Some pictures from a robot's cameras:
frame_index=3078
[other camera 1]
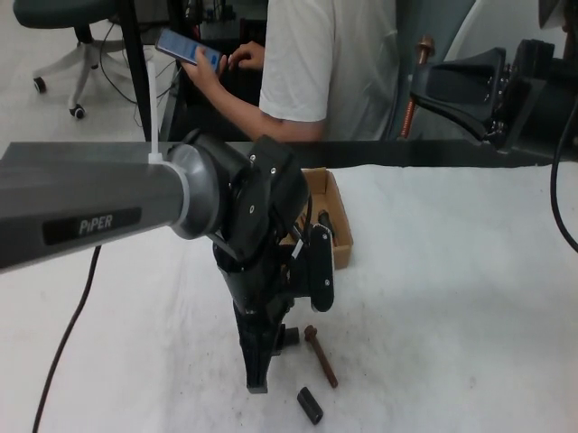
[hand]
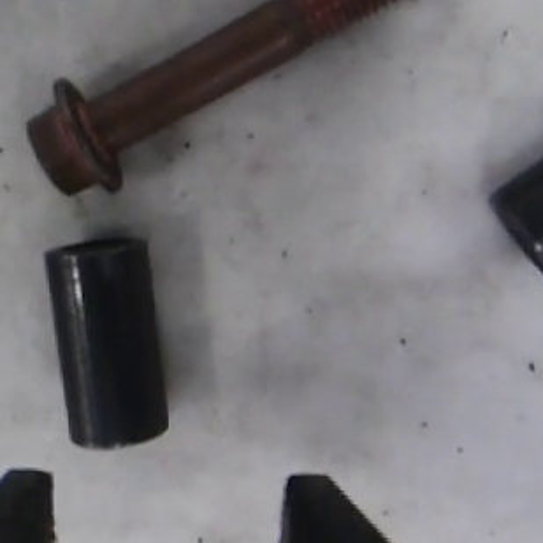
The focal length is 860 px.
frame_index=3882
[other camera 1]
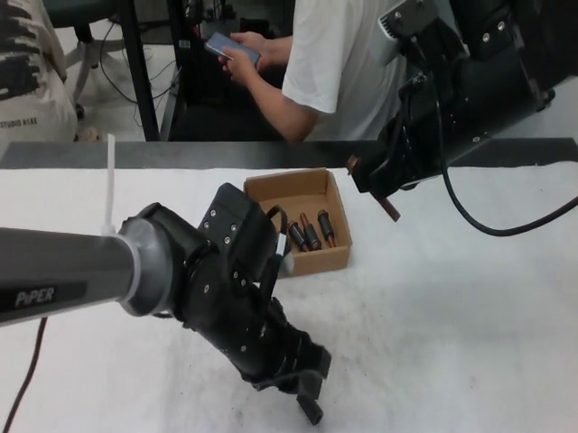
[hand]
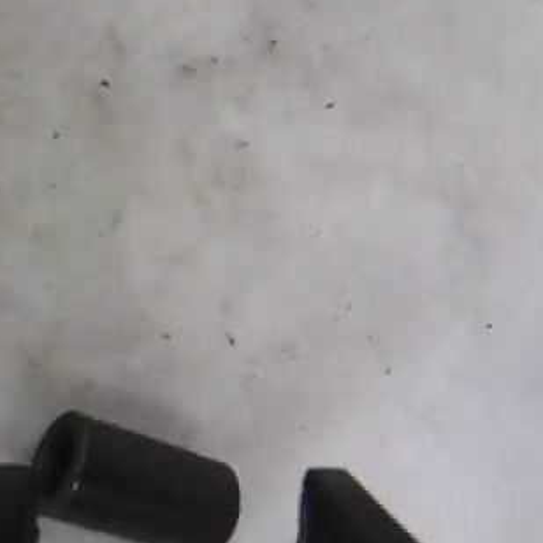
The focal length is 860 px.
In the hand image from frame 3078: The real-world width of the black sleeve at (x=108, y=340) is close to 17 mm.
